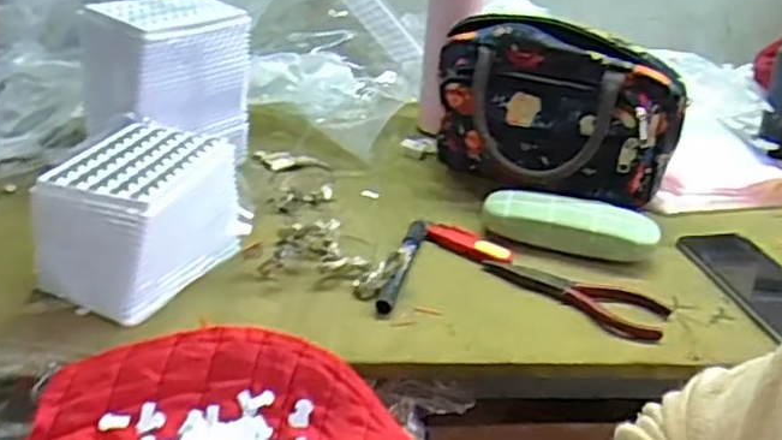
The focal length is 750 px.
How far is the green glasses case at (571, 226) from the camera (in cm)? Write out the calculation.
Endpoints: (481, 210), (660, 239)
True size ≈ 16.6 cm
Size in the image = √((660 - 481)² + (239 - 210)²) = 181 px
Depth = focal length × true size / size in the image = 750 × 16.6 / 181 = 68.8 cm
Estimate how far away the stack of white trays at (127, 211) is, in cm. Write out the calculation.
Endpoints: (30, 216), (252, 216)
True size ≈ 17.2 cm
Size in the image = 252 - 30 = 222 px
Depth = focal length × true size / size in the image = 750 × 17.2 / 222 = 58.1 cm
